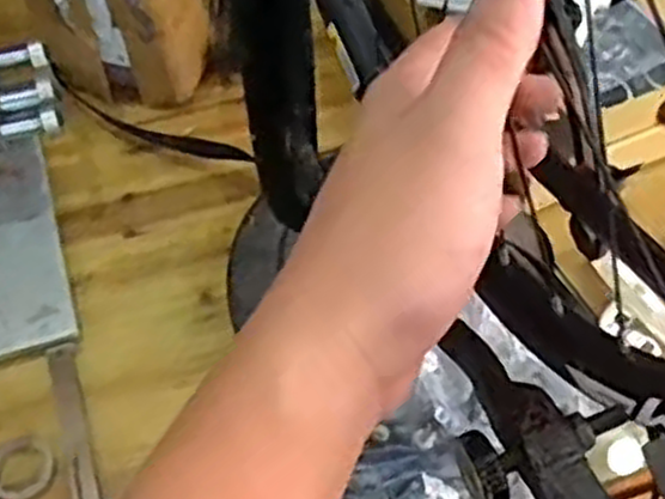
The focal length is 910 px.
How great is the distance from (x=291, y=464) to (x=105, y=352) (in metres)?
0.527

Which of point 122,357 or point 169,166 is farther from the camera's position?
point 169,166

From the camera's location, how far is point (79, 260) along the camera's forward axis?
77.3cm

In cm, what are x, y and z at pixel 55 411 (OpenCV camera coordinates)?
(-20.5, 12.0, 69.5)

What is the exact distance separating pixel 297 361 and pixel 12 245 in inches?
24.05

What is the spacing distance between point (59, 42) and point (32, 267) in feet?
0.665

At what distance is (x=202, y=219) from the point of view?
0.761 meters

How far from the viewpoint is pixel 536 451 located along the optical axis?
296mm

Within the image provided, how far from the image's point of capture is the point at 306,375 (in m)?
0.218

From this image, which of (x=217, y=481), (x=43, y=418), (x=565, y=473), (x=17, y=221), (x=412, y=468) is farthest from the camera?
(x=17, y=221)

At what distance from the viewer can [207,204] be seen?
770 mm

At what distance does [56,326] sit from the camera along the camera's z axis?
0.719 metres

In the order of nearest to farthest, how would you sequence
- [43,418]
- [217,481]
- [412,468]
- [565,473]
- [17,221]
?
1. [217,481]
2. [565,473]
3. [412,468]
4. [43,418]
5. [17,221]

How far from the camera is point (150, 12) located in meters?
0.741

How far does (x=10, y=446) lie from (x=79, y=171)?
0.254 metres

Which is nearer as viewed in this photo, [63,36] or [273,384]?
[273,384]

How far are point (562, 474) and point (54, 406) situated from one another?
1.621ft

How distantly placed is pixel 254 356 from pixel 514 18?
10.7 centimetres

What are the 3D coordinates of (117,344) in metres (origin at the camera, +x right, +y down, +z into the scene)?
(-0.165, 0.073, 0.722)

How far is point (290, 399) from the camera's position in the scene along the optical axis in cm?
21.6

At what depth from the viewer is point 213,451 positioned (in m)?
0.211

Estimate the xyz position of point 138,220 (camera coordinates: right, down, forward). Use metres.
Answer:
(-0.163, -0.024, 0.784)
